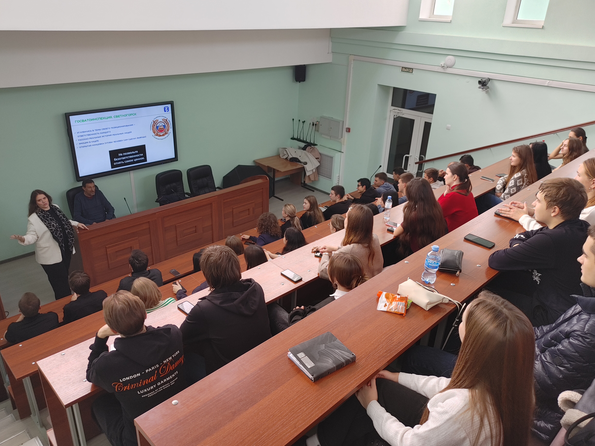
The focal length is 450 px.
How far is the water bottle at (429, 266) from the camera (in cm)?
222.1
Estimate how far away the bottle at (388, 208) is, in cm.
423.7
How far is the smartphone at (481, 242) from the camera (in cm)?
259.5
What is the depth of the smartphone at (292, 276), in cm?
322.7
